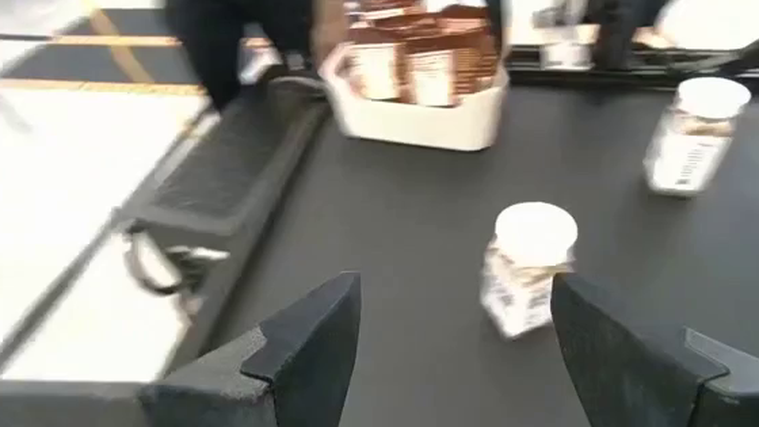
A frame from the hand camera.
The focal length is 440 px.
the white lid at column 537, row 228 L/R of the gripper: right
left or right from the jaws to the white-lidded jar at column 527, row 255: right
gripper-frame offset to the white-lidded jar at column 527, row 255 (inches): 2.3 right, 2.3 down, 6.1 forward
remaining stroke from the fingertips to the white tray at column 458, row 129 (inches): 15.2
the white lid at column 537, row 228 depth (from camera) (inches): 11.1
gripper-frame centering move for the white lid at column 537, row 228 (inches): 2.6 right, 1.8 down
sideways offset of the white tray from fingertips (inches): 1.3 right
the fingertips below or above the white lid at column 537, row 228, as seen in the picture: below
